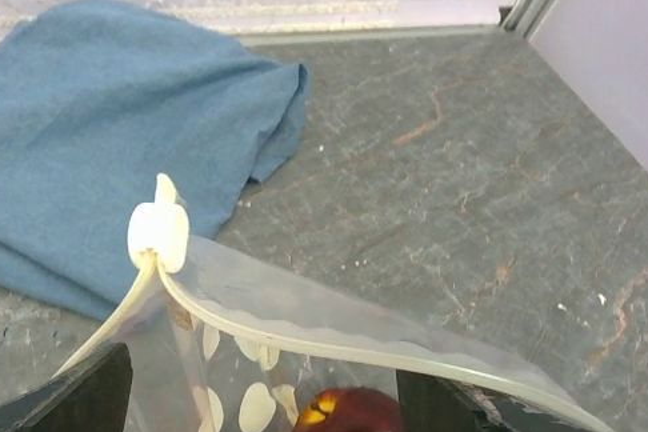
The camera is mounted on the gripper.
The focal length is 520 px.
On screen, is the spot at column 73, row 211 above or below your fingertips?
The spot at column 73, row 211 appears above the fingertips in the image.

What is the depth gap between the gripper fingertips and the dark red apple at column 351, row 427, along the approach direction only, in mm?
39 millimetres more.

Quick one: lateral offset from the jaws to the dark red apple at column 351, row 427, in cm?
Probably 4.6 centimetres right.

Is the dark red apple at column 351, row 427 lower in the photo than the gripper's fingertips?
Yes.

